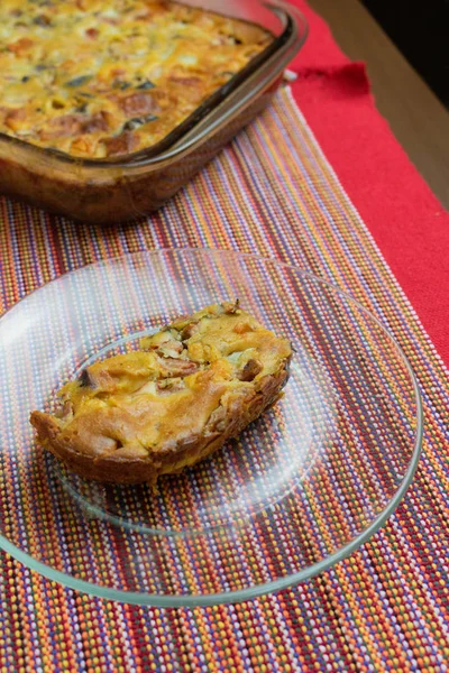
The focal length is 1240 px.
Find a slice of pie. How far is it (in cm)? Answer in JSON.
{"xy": [167, 398], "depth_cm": 52.6}
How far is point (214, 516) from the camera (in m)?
0.523
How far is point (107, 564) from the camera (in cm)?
49.7
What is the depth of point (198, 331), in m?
0.565
